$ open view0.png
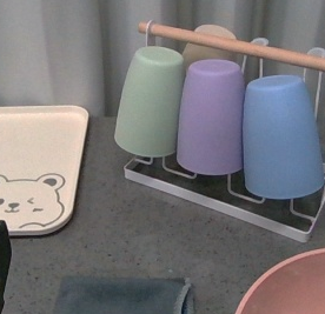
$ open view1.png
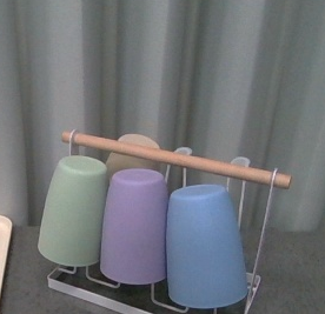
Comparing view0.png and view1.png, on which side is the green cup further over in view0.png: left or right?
Right
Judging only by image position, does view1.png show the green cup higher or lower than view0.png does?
Lower
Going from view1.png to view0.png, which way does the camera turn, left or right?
Left
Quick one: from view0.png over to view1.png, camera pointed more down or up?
Up
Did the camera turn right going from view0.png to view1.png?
Yes
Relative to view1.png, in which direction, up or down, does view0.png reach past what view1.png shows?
Down
